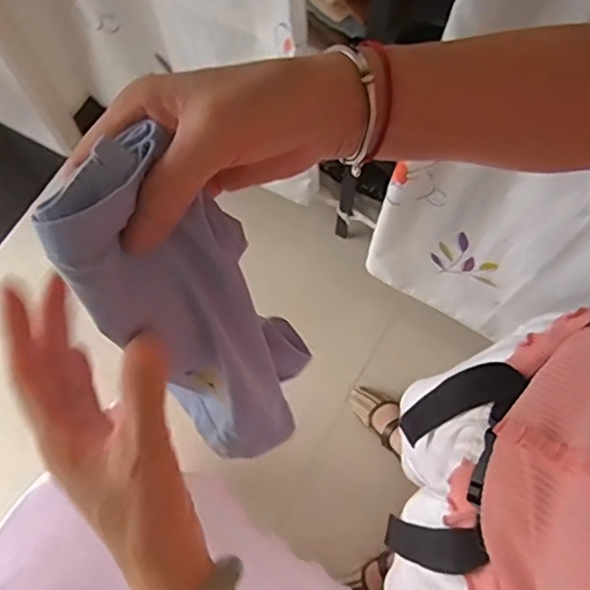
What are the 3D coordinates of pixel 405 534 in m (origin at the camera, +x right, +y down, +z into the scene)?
(0.105, 0.227, 0.564)

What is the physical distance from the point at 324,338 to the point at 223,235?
1188mm

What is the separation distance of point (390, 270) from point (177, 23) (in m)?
0.634

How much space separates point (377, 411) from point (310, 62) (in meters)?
1.117

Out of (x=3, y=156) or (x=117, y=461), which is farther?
(x=3, y=156)

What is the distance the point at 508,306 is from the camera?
46.27 inches

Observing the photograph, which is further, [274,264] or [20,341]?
[274,264]

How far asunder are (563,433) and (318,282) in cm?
114.7

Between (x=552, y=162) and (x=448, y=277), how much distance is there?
887mm

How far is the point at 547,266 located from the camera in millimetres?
1012

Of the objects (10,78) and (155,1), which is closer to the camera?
(155,1)

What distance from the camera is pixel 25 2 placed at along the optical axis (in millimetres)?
1175

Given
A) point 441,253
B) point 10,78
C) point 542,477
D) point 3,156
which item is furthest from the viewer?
point 3,156

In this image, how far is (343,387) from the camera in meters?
1.429

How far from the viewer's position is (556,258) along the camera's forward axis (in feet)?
3.193

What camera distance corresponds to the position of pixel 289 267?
1.479 m

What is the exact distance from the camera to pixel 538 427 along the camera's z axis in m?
0.352

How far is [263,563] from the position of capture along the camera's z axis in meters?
0.908

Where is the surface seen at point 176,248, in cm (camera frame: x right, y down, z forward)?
(-5.1, -2.0, 25.8)

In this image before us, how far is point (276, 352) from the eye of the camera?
36.5 centimetres

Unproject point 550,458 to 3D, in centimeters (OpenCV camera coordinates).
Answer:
(14.0, 9.0, 32.5)

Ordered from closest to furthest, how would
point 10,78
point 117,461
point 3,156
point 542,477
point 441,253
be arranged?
point 117,461, point 542,477, point 441,253, point 10,78, point 3,156

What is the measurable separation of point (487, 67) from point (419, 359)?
45.29 inches
